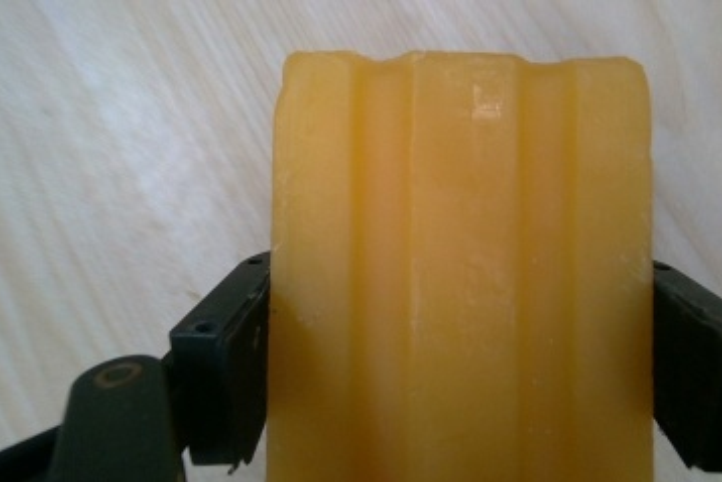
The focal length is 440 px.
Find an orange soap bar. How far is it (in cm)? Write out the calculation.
Location: (458, 366)
Edge pixels: (273, 268), (650, 268)
Span in pixels = 650 - 273 = 377 px
Real span ≈ 6.6 cm
Depth = focal length × real span / span in pixels = 440 × 6.6 / 377 = 7.7 cm
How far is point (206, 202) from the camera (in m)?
0.11
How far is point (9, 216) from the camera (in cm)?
11.2
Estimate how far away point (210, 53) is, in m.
0.12
